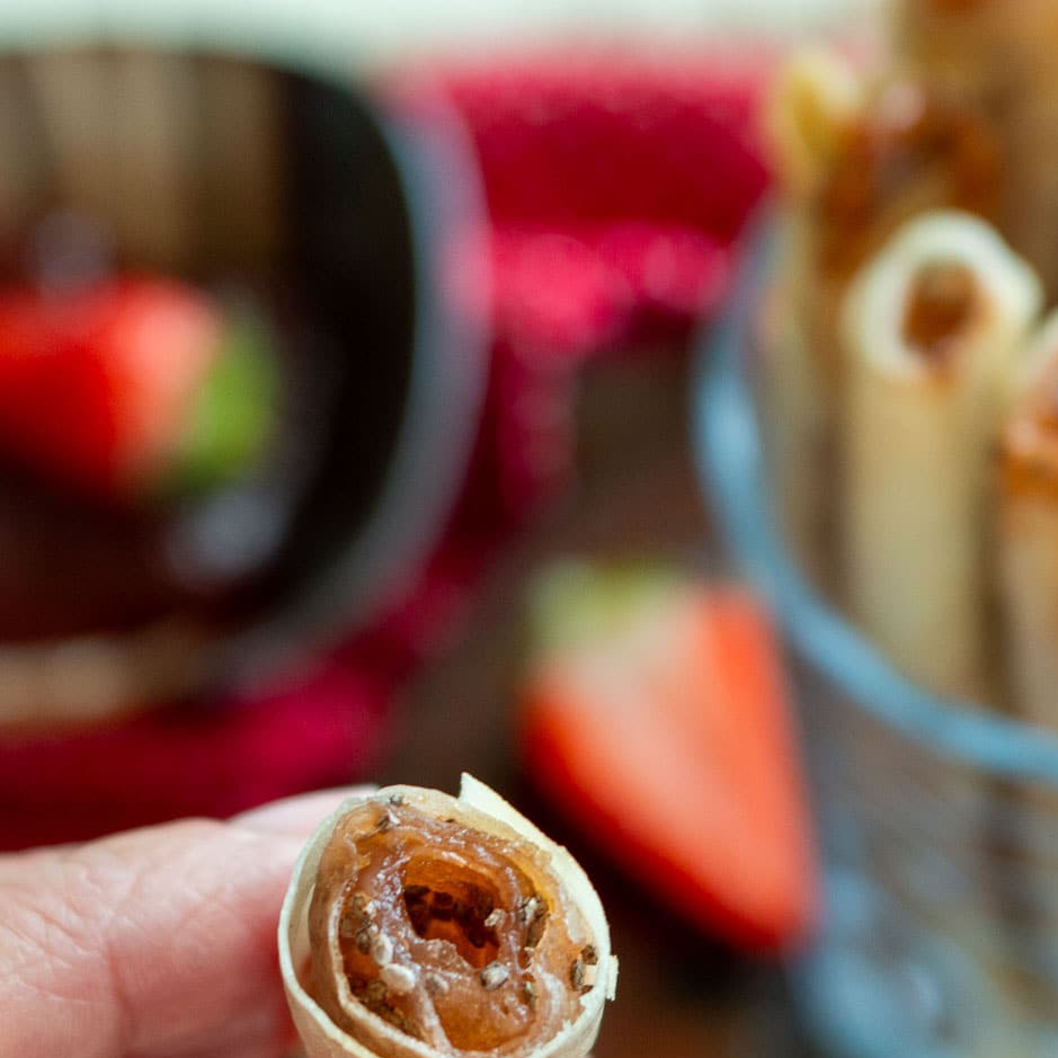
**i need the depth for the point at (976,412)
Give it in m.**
0.170 metres

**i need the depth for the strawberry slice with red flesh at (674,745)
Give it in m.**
0.248 metres

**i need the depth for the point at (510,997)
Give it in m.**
0.125 metres

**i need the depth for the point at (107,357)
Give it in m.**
0.301 metres

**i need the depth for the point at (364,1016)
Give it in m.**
0.124 metres

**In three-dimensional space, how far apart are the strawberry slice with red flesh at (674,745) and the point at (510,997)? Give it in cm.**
12.3 centimetres

